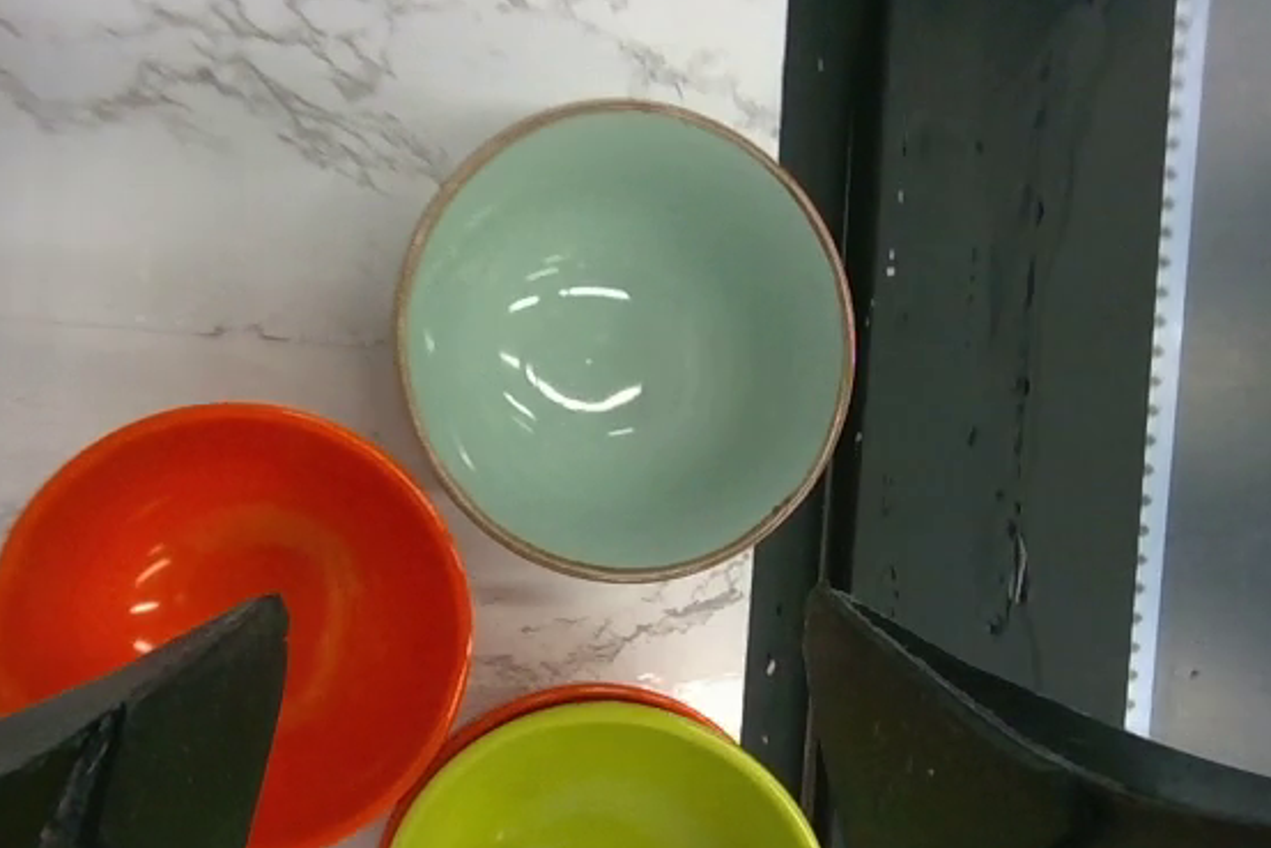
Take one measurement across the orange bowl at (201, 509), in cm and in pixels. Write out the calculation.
True size ≈ 11.0 cm
Edges: (40, 491), (445, 737)
Size in pixels = sqrt((445 - 40)^2 + (737 - 491)^2) = 474 px
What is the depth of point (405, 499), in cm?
22.2
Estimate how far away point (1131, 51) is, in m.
0.32
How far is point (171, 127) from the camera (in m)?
0.26
